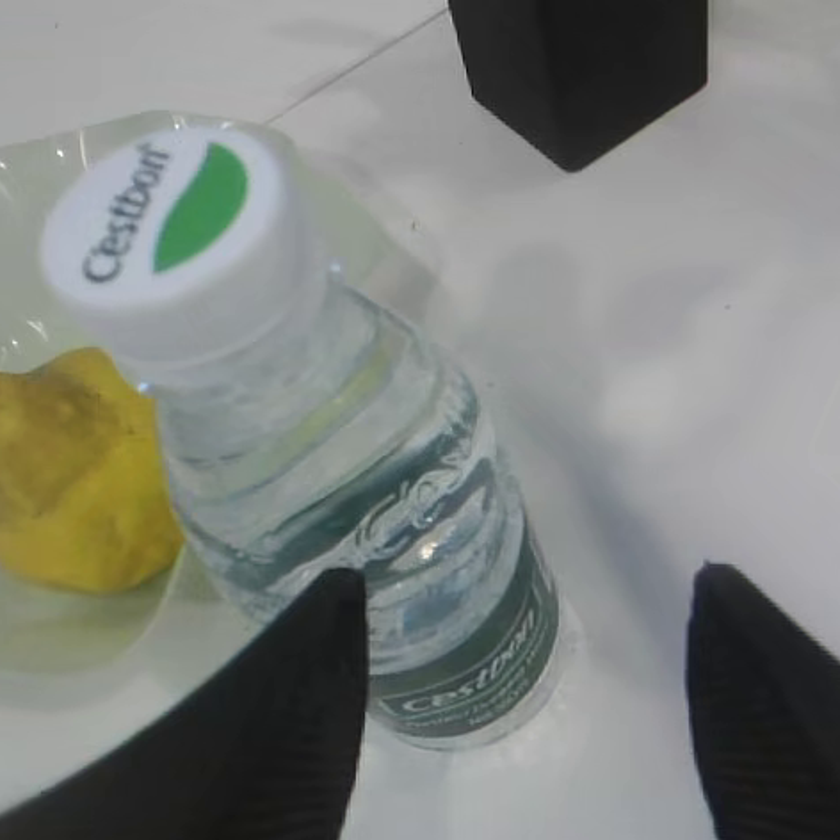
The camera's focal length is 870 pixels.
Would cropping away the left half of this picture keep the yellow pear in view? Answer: no
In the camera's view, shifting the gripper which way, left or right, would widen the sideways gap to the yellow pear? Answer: right
